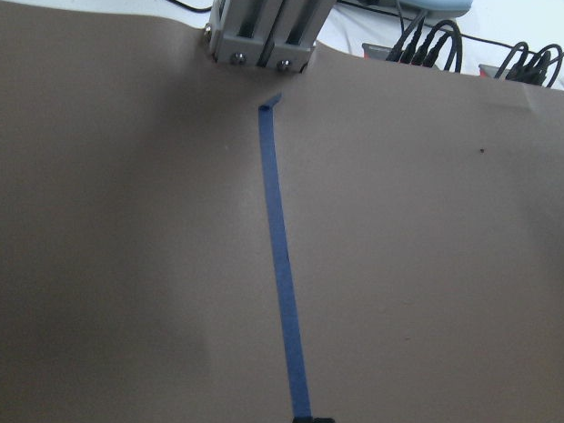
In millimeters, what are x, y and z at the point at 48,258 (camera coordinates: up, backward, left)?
(-23, -205, 113)

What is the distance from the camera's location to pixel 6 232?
0.666ft

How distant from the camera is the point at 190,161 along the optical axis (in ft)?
0.82

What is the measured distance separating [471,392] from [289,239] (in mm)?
143

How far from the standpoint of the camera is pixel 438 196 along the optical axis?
12.09 inches

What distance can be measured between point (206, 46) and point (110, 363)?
0.676ft

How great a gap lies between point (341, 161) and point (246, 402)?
163mm

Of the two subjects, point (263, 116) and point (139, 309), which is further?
point (263, 116)

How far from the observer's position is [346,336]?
0.786 feet

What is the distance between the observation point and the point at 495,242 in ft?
1.01

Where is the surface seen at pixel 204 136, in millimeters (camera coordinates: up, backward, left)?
(46, -261, 48)

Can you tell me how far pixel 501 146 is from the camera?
13.94 inches

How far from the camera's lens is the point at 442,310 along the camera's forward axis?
0.881 ft

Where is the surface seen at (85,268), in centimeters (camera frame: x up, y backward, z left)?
(-2.8, -20.8, 9.6)

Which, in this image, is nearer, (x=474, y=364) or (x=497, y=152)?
(x=474, y=364)

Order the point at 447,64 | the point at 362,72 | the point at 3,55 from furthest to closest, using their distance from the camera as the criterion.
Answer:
the point at 447,64
the point at 362,72
the point at 3,55

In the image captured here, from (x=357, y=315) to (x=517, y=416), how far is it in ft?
0.39

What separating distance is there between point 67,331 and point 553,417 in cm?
29.0

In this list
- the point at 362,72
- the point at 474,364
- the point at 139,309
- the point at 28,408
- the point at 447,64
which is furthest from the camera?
the point at 447,64

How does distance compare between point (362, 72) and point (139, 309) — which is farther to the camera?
point (362, 72)

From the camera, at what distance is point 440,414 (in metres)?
0.24

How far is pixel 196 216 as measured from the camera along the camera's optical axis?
238mm

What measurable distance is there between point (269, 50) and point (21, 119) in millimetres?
152
